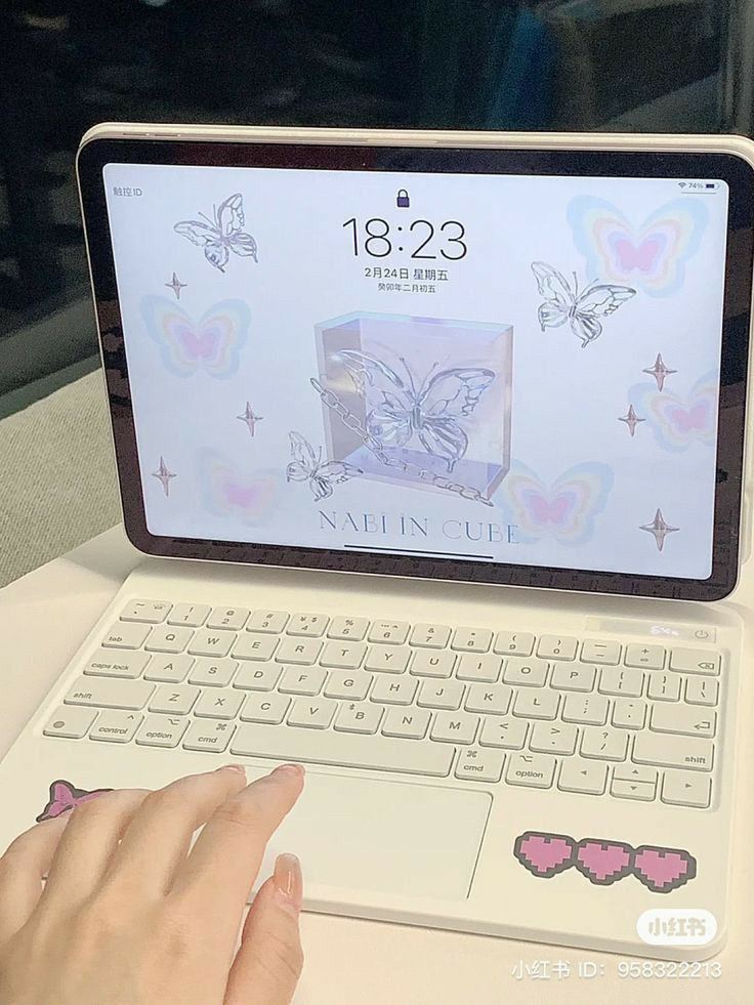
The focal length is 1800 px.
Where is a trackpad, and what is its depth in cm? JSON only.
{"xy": [384, 836], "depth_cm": 62.0}
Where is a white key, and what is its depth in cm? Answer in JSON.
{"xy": [343, 750], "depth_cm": 65.6}
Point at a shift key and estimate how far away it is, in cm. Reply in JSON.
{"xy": [674, 751], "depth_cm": 64.3}
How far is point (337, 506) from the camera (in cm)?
74.1
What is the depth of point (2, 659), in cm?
73.1
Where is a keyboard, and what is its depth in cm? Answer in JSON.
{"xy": [407, 702], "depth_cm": 67.5}
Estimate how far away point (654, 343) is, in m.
0.683
